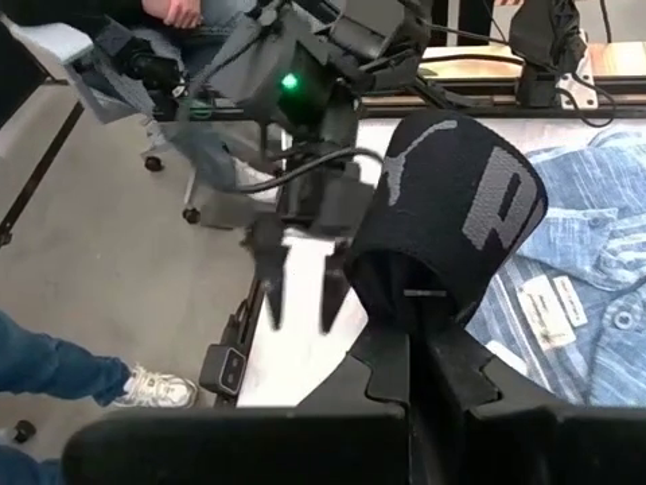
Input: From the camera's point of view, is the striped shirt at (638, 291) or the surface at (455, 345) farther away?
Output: the striped shirt at (638, 291)
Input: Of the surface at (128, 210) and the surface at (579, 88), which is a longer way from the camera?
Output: the surface at (128, 210)
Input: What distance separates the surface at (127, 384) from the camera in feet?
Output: 4.3 ft
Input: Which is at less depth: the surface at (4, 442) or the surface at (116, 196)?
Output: the surface at (4, 442)
